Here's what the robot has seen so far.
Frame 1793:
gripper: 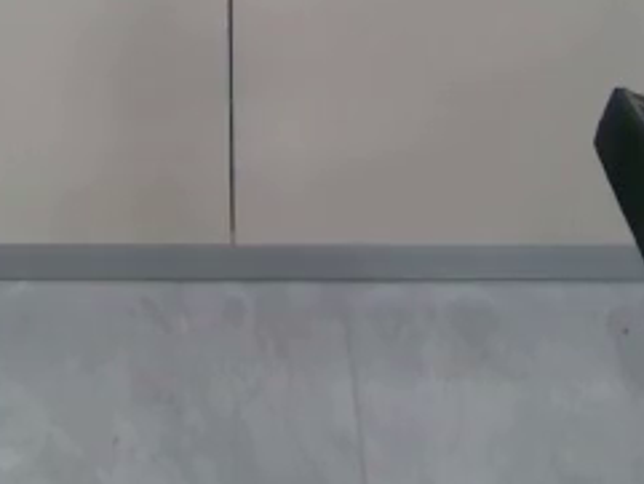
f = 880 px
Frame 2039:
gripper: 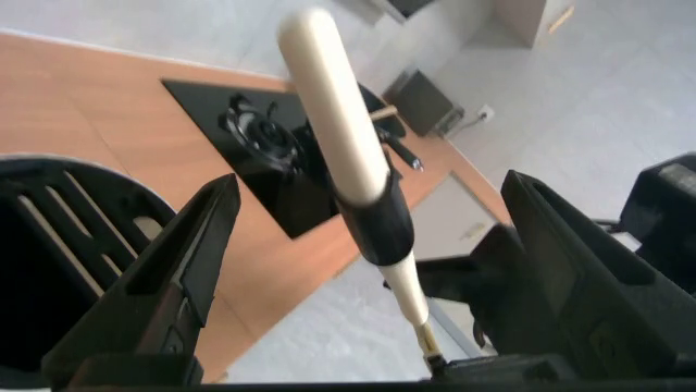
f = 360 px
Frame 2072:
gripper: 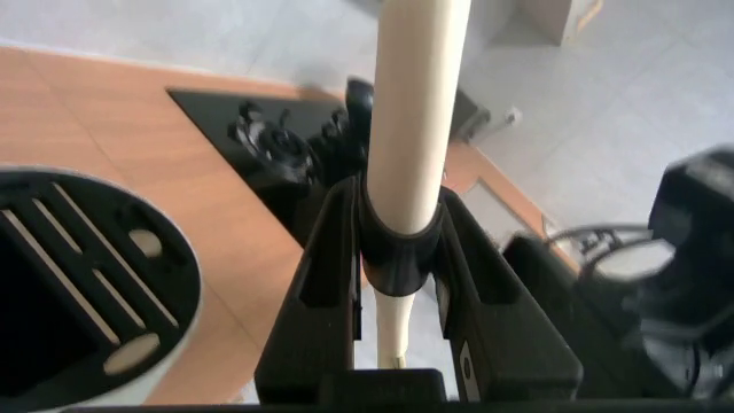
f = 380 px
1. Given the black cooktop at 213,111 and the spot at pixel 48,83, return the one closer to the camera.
spot at pixel 48,83
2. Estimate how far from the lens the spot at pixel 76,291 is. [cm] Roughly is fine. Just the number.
18
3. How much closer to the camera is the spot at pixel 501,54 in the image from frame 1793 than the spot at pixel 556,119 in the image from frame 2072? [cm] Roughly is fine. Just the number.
61
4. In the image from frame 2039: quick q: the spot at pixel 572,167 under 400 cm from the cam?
yep
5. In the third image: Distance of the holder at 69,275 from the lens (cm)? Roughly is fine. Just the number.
19
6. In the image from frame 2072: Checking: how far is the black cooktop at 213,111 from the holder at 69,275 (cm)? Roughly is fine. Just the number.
56
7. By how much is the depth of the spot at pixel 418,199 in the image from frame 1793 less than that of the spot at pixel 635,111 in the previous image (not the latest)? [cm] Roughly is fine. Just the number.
42
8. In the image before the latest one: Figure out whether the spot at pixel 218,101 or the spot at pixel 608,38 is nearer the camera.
spot at pixel 218,101
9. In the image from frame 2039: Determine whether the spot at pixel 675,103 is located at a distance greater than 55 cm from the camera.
yep
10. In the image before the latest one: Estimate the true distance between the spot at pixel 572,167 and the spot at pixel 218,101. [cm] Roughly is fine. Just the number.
140
